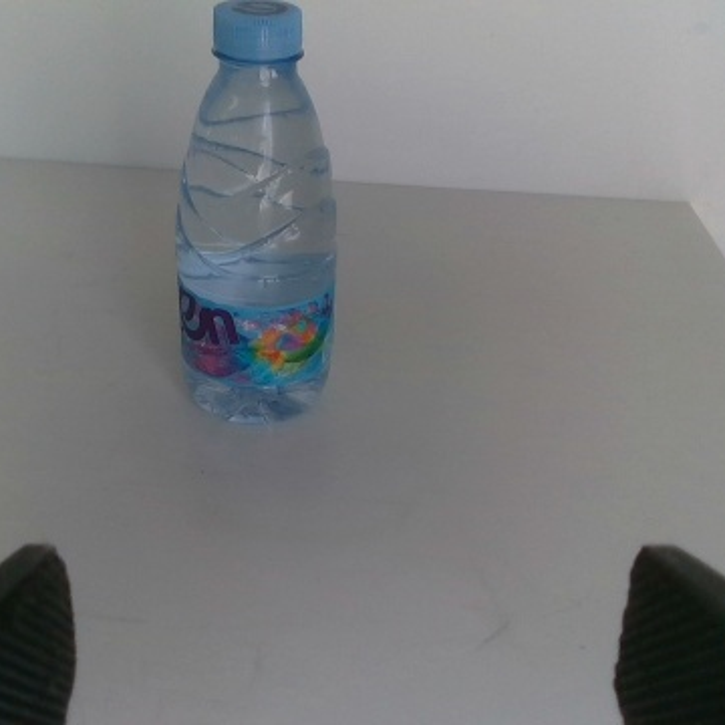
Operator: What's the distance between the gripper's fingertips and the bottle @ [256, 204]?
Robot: 23.7 cm
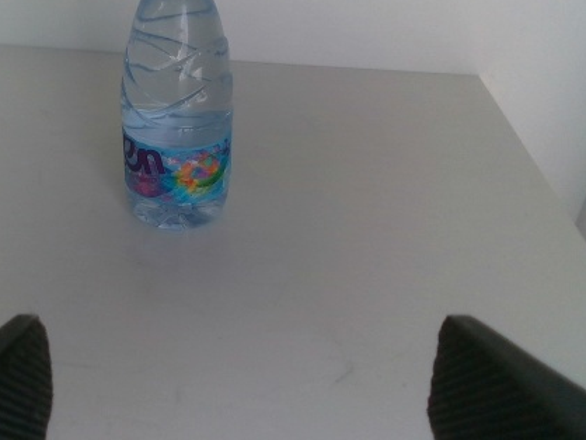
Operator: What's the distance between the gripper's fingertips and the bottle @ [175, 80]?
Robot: 23.8 cm
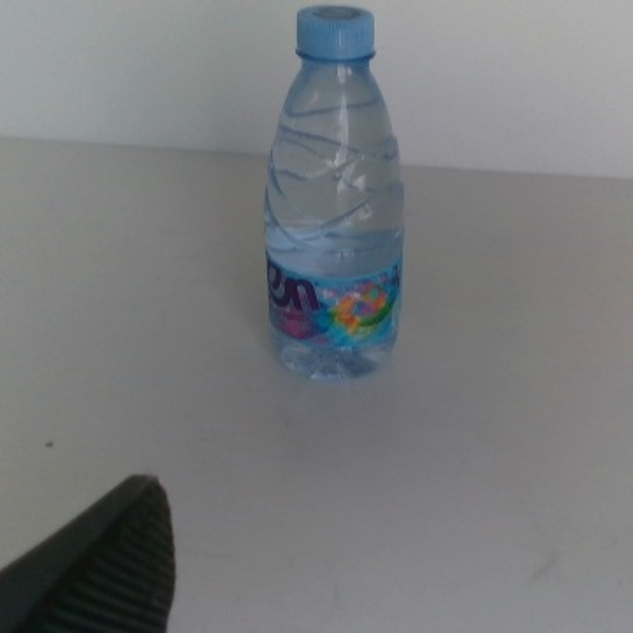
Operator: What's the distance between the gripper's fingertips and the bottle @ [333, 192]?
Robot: 23.7 cm
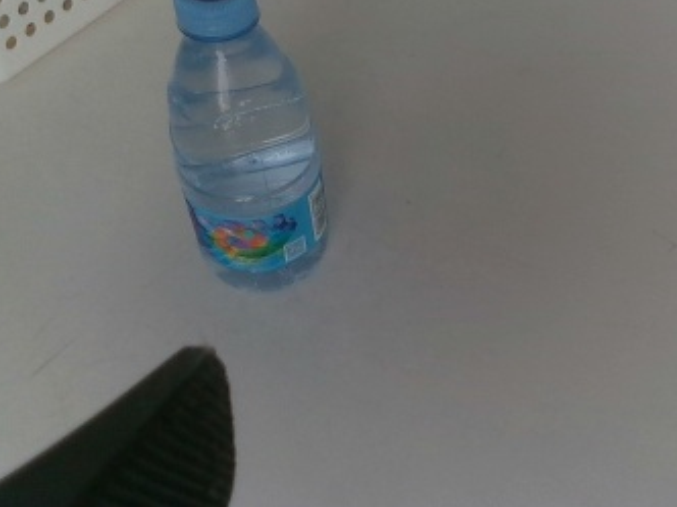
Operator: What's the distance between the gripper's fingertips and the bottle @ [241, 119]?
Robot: 28.4 cm
